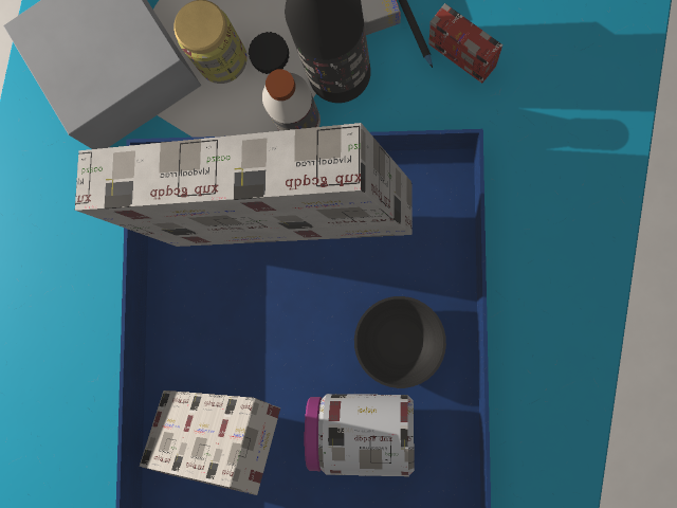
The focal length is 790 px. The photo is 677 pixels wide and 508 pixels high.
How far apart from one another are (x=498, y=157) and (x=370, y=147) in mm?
300

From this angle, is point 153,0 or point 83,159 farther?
point 153,0

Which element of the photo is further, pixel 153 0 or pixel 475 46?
pixel 153 0

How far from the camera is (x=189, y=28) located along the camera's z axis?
86.3 centimetres

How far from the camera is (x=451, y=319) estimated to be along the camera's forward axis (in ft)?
2.999

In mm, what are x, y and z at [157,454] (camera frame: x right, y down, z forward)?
(-199, 220, 865)

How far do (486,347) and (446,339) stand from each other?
0.267ft

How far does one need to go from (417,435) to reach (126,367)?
1.105 feet

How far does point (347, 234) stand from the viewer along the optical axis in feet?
2.718

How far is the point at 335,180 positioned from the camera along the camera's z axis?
25.75 inches

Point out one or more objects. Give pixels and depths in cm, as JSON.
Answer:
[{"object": "bowl", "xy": [400, 342], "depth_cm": 91.2}, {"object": "cap", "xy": [269, 52], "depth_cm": 95.7}, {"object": "box", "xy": [463, 43], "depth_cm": 87.8}, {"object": "bottle", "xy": [290, 102], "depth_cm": 83.6}]

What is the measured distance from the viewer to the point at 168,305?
0.946 m

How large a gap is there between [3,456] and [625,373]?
1.279 metres

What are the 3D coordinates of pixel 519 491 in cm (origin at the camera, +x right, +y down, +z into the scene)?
(20.2, 26.5, 89.0)

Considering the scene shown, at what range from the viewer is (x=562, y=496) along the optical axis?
885mm

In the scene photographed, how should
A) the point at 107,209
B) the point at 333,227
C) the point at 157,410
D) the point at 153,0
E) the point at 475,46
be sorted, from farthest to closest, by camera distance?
the point at 153,0, the point at 157,410, the point at 475,46, the point at 333,227, the point at 107,209

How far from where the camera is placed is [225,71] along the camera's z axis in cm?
93.1

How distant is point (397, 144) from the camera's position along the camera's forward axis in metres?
0.912
